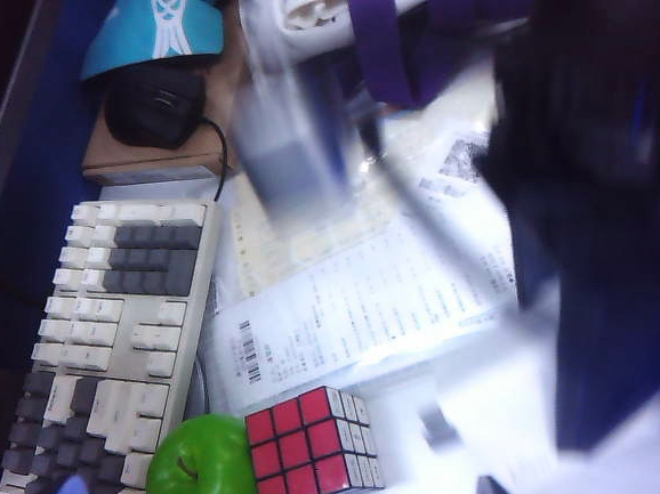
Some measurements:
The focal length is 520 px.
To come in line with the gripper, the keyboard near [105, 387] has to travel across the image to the right.
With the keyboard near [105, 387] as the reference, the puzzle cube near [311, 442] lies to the right in the picture.
